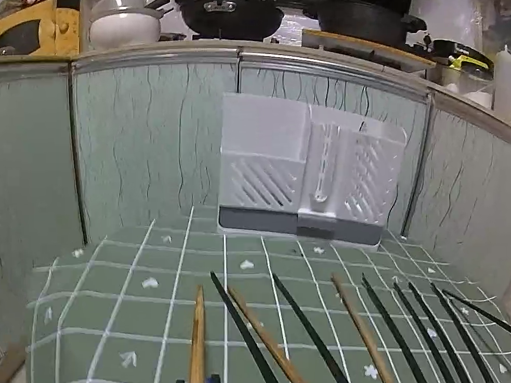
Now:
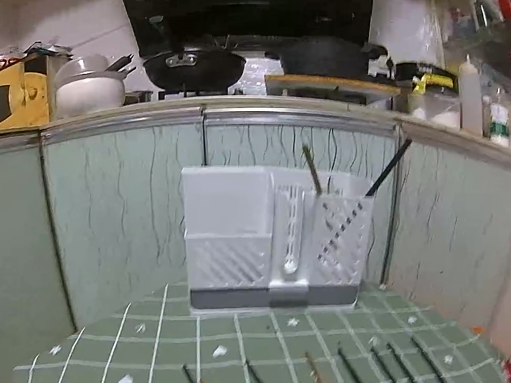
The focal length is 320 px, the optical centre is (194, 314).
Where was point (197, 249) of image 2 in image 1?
[231, 166]
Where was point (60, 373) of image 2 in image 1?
[81, 272]
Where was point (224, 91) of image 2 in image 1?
[260, 41]
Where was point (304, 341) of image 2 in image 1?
[330, 267]
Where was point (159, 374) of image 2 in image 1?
[186, 278]
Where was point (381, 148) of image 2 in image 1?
[412, 112]
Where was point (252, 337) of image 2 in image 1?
[279, 257]
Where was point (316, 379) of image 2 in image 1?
[342, 300]
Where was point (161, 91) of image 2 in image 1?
[196, 35]
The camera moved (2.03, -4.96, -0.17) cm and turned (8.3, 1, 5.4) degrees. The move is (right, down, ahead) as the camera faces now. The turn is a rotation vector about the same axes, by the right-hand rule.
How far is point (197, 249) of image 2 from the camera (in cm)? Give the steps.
Same point in image 1: (231, 166)
Lens distortion: too large to triangulate
Depth: about 37.3 cm
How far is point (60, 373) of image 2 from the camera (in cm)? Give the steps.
Same point in image 1: (81, 272)
Lens distortion: too large to triangulate
Depth: about 32.1 cm
